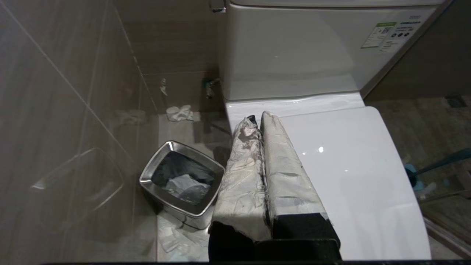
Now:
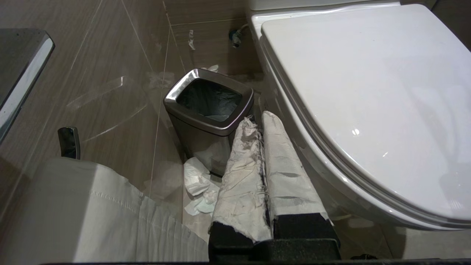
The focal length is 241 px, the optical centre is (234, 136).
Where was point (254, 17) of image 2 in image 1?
[227, 105]
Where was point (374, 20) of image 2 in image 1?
[333, 127]
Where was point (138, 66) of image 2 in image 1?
[115, 168]
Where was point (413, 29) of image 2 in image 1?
[364, 141]
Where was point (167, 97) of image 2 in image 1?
[143, 176]
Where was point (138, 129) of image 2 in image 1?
[117, 234]
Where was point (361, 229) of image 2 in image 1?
out of view
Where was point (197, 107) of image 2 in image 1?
[171, 171]
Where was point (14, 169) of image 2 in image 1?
out of view
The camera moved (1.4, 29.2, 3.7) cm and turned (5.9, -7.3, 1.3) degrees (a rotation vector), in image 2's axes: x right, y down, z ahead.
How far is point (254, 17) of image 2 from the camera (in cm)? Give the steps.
In image 1: (227, 105)
Lens distortion: small
Without the rotation = (227, 105) rotated by (-5.9, 7.3, -1.3) degrees = (257, 130)
Parallax in y = 130 - 17 = 113 px
Pixels from centre = 130 - 136 = -6 px
Depth = (focal length * move down - pixels from centre * move ahead) / parallax = (241 * 29.2 - (-6) * 3.7) / 113 = (7037.2 - (-22.2)) / 113 = 7059.4 / 113 = 62.5 cm
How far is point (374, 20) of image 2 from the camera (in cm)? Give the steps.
In image 1: (333, 127)
Lens distortion: small
Without the rotation = (333, 127) rotated by (-5.9, 7.3, -1.3) degrees = (371, 149)
Parallax in y = 149 - 20 = 129 px
Pixels from centre = 149 - 136 = 13 px
Depth = (focal length * move down - pixels from centre * move ahead) / parallax = (241 * 29.2 - 13 * 3.7) / 129 = (7037.2 - 48.1) / 129 = 6989.1 / 129 = 54.2 cm
